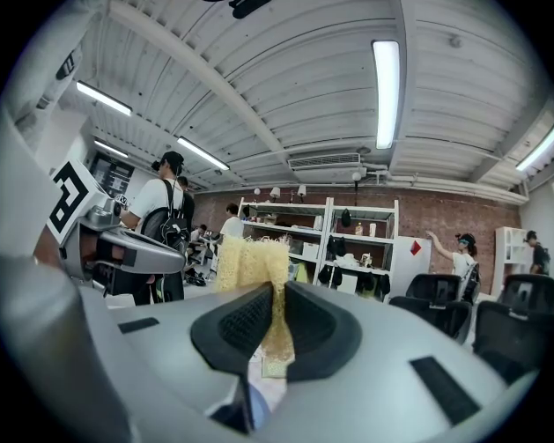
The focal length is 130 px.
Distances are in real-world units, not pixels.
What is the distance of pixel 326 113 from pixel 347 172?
41.87 inches

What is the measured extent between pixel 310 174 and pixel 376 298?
236.0cm

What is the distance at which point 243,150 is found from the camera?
2538mm

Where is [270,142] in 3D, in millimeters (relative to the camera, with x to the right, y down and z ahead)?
(-107, -1299, 1958)

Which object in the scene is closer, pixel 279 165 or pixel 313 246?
pixel 313 246

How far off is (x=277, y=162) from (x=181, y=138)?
1950 mm

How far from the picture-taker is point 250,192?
12.401ft

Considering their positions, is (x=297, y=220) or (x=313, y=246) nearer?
(x=313, y=246)

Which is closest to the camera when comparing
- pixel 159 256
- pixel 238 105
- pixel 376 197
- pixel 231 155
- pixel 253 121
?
pixel 159 256

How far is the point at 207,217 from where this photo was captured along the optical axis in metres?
4.68

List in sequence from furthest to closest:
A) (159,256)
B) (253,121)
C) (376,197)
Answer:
(376,197) > (253,121) > (159,256)

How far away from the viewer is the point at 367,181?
213.4cm

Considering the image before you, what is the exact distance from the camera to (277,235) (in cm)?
292.4

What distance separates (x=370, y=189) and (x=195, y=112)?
11.205 feet

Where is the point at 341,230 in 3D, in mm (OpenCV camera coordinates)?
(1179, 169, 2274)

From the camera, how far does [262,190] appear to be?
11.650 ft

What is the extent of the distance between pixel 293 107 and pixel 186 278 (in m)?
3.28

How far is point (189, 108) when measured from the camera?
1480 millimetres

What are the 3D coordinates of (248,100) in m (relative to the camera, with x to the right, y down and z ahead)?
(-0.388, -1.597, 1.352)

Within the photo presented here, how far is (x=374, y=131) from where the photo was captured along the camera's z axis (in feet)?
4.39

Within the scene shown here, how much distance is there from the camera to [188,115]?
1630mm

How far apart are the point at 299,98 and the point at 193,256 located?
4.09m

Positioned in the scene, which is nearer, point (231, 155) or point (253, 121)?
point (253, 121)
